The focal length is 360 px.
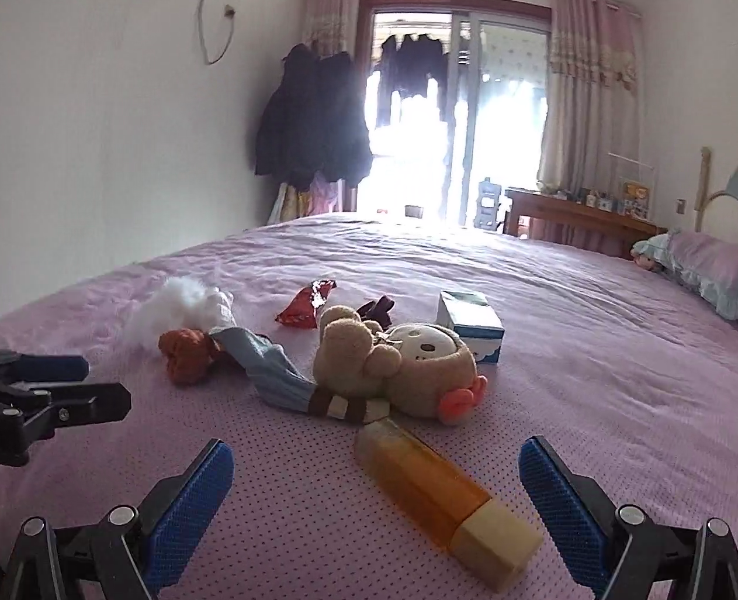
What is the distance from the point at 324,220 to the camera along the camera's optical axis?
133.6 centimetres

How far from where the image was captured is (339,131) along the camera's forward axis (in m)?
2.190

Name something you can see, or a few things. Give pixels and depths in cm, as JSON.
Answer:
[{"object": "small tissue box", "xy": [468, 321], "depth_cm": 33.0}, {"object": "teddy bear", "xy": [394, 366], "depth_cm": 22.1}, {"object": "red wrapper", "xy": [306, 304], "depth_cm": 37.7}, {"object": "orange bottle", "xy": [443, 495], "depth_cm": 15.2}, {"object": "wooden desk", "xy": [575, 216], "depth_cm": 189.2}]

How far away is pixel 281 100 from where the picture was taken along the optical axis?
1.972 meters

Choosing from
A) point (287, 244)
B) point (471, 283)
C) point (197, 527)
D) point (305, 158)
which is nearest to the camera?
point (197, 527)

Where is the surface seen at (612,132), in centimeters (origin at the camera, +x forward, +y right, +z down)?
(192.3, 170.1, -125.4)

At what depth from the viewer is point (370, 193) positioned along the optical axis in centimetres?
290.2

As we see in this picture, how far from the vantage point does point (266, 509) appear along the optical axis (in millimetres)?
159

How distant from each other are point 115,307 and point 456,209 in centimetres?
254.3

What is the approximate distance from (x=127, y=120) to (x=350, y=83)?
1.475m

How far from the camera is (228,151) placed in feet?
6.220

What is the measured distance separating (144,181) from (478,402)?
5.651ft

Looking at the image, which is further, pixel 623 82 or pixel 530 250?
pixel 623 82

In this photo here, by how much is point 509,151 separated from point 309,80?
152.2 cm

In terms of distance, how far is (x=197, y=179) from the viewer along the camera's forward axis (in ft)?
5.652

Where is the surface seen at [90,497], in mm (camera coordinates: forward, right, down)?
(138, -166, 109)

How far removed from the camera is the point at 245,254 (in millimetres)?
717
